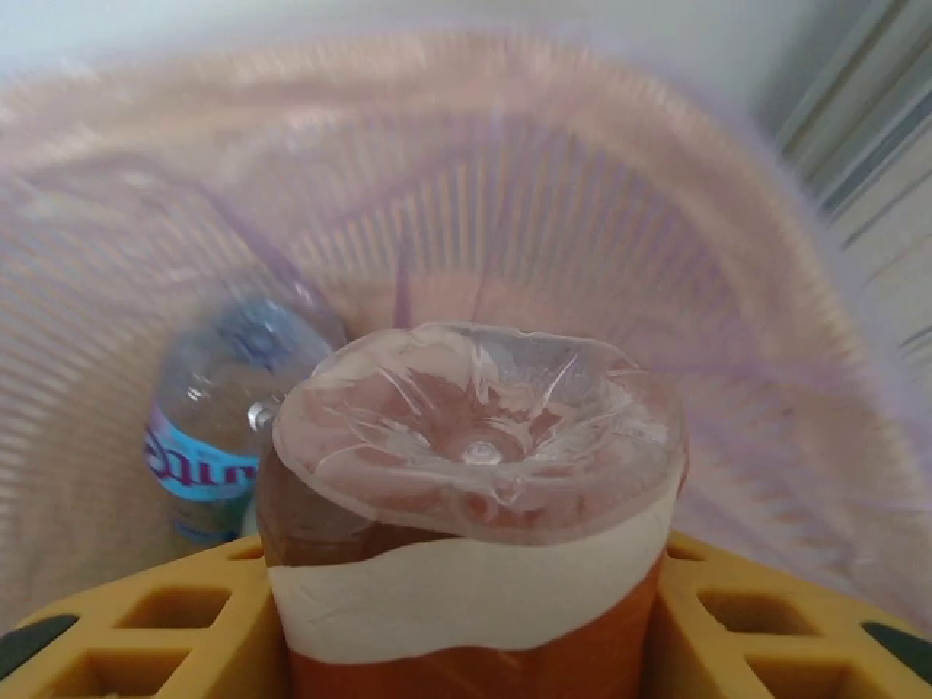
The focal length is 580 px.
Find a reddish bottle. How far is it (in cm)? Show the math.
Position in the image: (471, 481)
Edges: (258, 511), (672, 511)
Apparent size = 672 − 258 = 414 px
Real size ≈ 4.6 cm
Distance from the camera = focal length × real size ÷ apparent size = 580 × 4.6 ÷ 414 = 6.4 cm
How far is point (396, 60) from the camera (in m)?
0.143
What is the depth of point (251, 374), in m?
0.192
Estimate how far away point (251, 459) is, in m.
0.191
